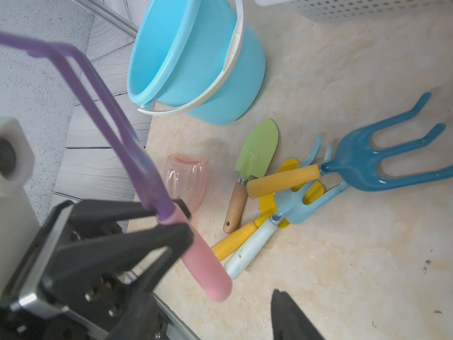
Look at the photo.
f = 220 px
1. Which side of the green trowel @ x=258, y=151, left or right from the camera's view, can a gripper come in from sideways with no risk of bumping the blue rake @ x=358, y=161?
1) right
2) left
2) left
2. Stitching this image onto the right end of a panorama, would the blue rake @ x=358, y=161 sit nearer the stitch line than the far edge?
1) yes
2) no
2) no
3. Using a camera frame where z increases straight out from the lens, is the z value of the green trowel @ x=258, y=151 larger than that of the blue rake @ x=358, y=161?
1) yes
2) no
1) yes
